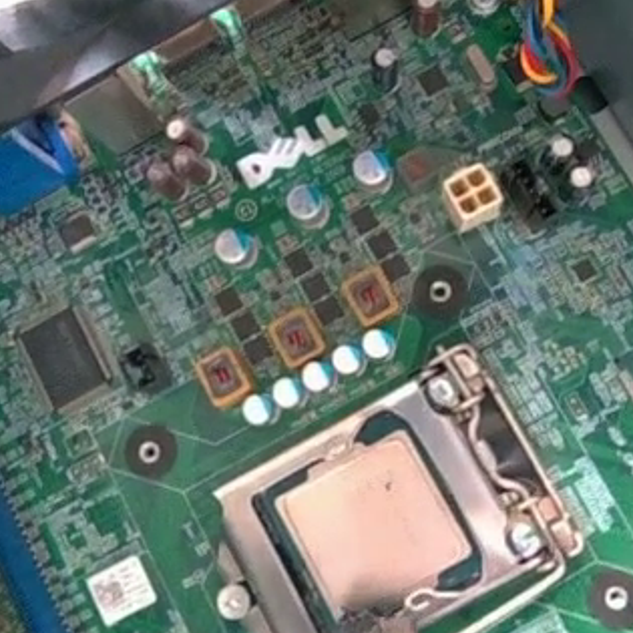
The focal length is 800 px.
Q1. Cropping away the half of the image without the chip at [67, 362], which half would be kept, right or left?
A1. left

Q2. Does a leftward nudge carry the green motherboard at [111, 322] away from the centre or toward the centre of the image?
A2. away from the centre

